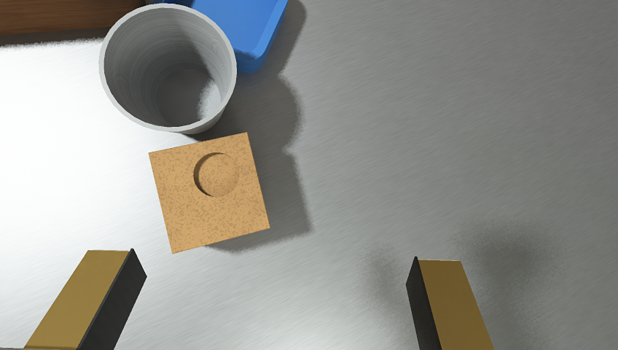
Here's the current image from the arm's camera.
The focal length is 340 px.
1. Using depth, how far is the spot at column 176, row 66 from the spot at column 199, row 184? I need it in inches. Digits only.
4
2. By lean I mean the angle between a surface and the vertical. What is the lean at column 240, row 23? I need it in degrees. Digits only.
90
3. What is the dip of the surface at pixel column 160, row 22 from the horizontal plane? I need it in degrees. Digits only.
80
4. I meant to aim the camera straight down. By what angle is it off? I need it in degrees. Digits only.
11
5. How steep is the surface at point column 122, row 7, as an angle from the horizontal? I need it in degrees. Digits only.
90
